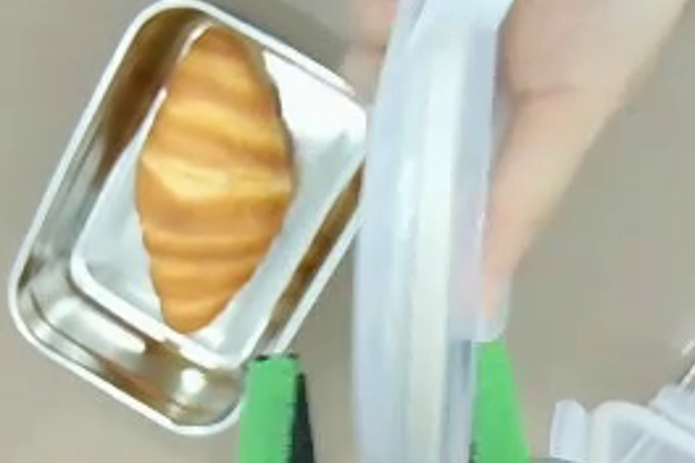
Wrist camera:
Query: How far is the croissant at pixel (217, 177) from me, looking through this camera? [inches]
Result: Somewhere near 16.2 inches.
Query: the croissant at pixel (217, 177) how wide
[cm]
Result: I'd say 7.0 centimeters.
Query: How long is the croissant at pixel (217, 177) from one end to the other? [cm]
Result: Probably 12.9 centimeters.
